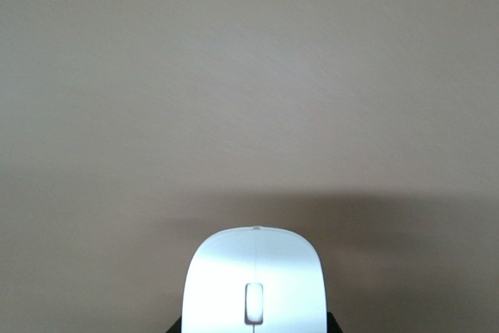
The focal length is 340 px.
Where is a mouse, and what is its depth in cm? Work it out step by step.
Location: (255, 312)
Edge pixels: (182, 314), (326, 314)
Size in the image = 326 − 182 = 144 px
Real size ≈ 5.4 cm
Distance = focal length × real size ÷ size in the image = 340 × 5.4 ÷ 144 = 12.8 cm
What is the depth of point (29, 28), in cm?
18.3
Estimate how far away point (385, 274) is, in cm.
19.1
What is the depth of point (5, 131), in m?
0.19
